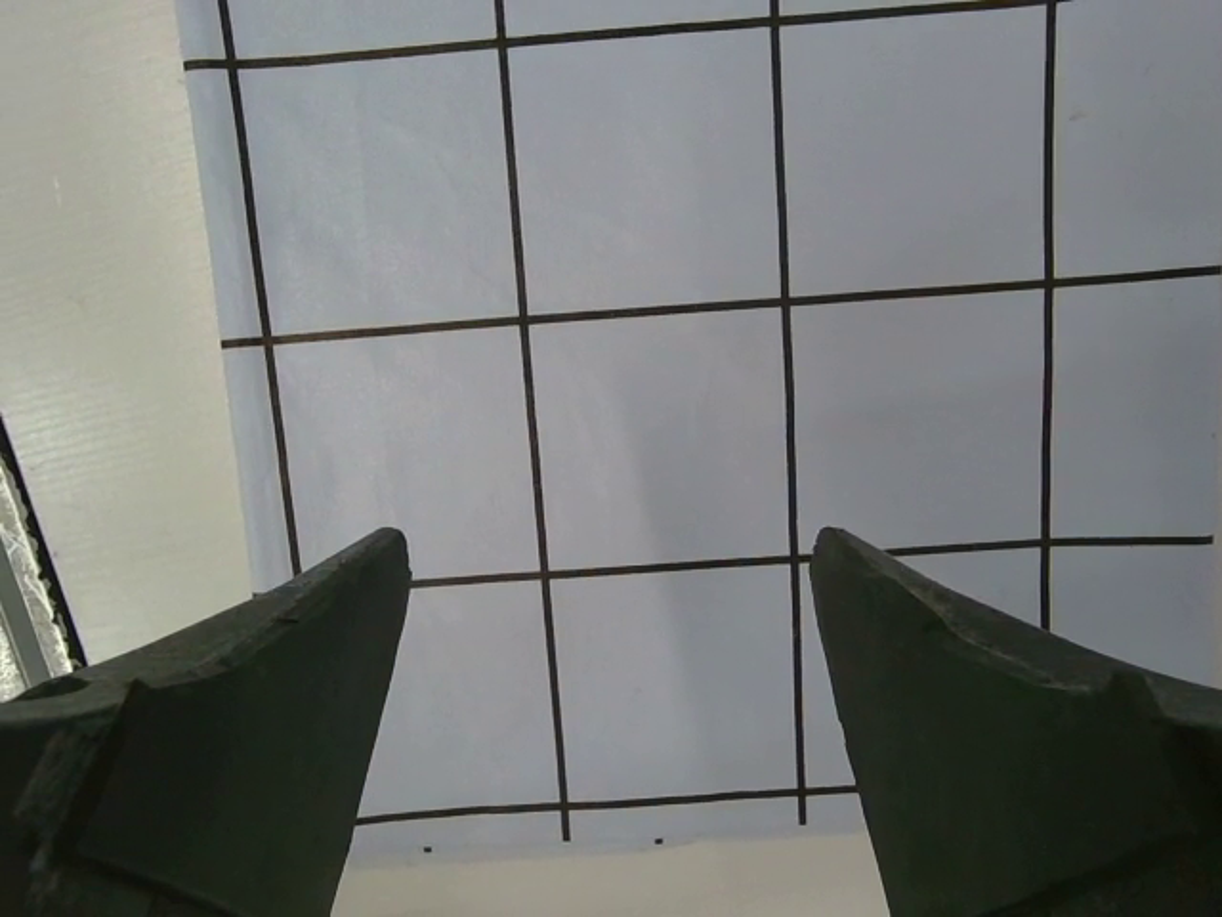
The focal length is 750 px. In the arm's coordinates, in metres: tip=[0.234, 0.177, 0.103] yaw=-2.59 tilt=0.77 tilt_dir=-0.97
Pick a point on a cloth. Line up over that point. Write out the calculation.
Cloth: pixel (650, 381)
Where the gripper would land: (622, 474)
Error right in the picture: about 0.009 m
Error up in the picture: about 0.030 m
Picture right, in the arm's axes = (cos(yaw), sin(yaw)) = (cos(-2.59), sin(-2.59)) = (-0.852, -0.524)
Picture up, in the arm's axes = (-sin(yaw), cos(yaw)) = (0.524, -0.852)
Move = error right * picture right + error up * picture up = 0.009 * (-0.852, -0.524) + 0.030 * (0.524, -0.852) = (0.008, -0.030) m
Goal = tip + move = (0.234, 0.177) + (0.008, -0.030) = (0.242, 0.147) m
Distance to move = sqrt(0.008^2 + (-0.030)^2) = 0.031 m
Already lined up (within 0.02 m)? 0.031 >= 0.02, so no
